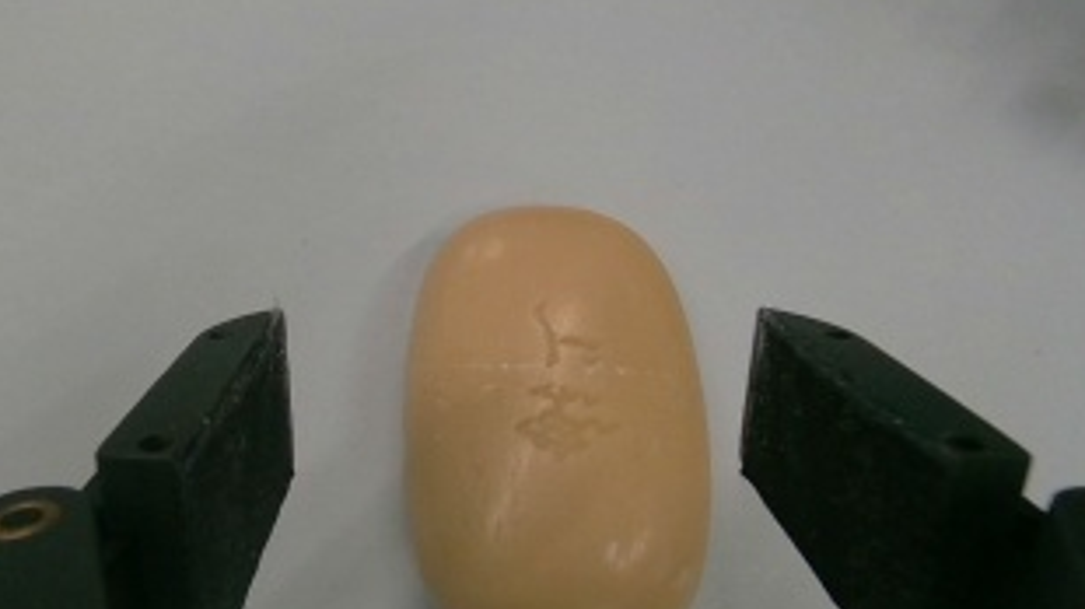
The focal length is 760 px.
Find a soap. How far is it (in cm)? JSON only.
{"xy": [558, 463], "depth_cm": 13.6}
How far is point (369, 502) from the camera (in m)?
0.154
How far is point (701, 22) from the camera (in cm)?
22.0
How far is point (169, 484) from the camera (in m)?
0.067
